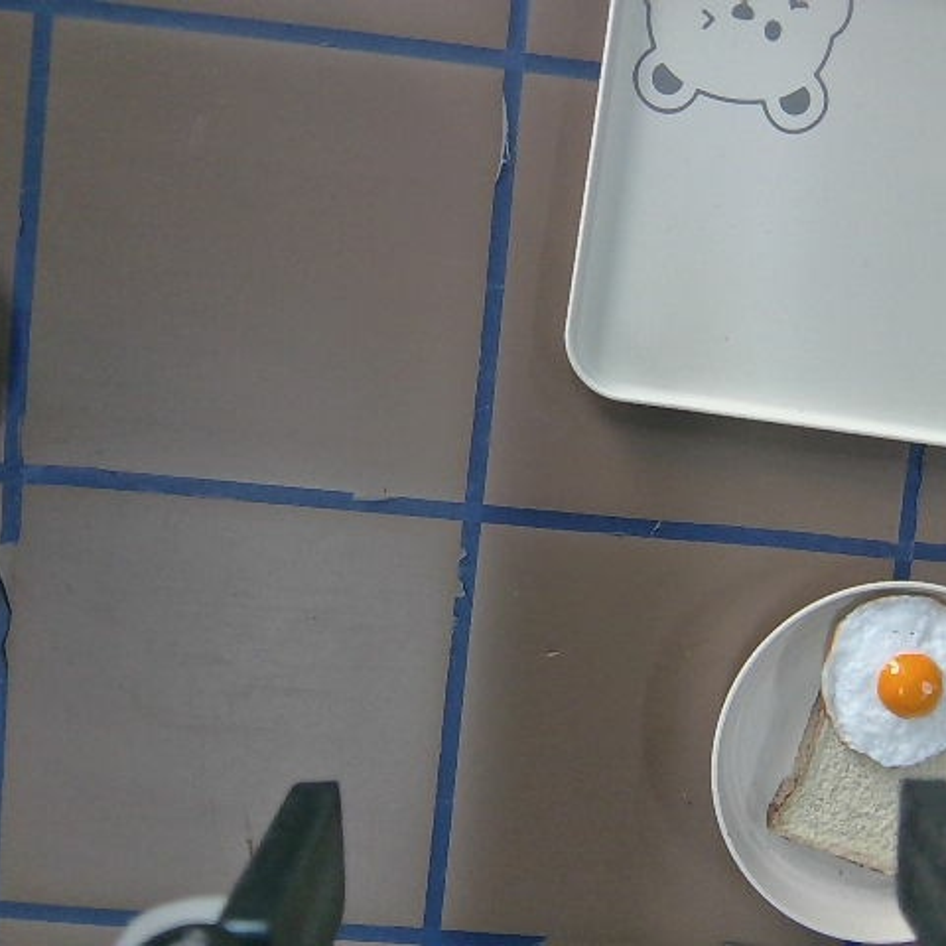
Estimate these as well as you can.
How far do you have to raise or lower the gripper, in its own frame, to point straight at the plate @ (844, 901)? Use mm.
In gripper coordinates, the vertical correction needed to align with the plate @ (844, 901) is 217 mm down.

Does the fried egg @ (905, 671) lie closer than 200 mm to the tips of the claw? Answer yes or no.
No

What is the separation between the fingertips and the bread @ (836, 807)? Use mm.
My estimate: 387 mm.

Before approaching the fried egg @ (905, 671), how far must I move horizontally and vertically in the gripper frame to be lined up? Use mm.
Move the gripper 176 mm right and 80 mm down.

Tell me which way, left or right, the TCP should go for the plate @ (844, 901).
Right, as far as I can tell.

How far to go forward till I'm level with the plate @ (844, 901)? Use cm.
32.7 cm forward.

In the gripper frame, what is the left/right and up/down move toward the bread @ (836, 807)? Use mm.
In the gripper's frame, pointing the fingers straight at the bread @ (836, 807) calls for a shift of 145 mm right and 159 mm down.

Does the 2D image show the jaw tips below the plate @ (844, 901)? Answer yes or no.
No.

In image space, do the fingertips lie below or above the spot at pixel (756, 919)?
The fingertips appear above the spot at pixel (756, 919) in the shot.

